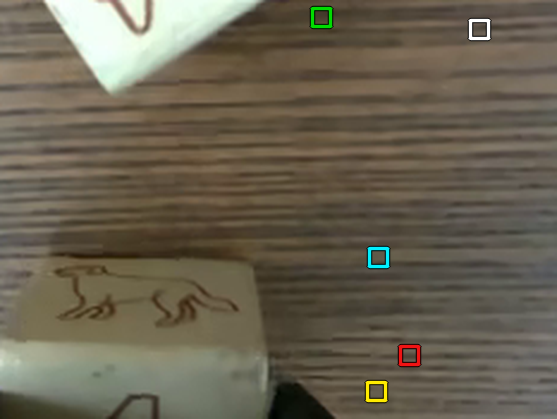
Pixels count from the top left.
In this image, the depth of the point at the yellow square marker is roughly 12 centimeters.
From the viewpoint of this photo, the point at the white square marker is 11 centimeters away.
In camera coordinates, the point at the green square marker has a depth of 10 centimeters.
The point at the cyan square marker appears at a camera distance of 12 centimeters.
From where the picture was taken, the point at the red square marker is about 12 centimeters away.
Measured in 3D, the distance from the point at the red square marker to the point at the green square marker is 5 centimeters.
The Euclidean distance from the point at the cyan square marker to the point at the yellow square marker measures 2 centimeters.
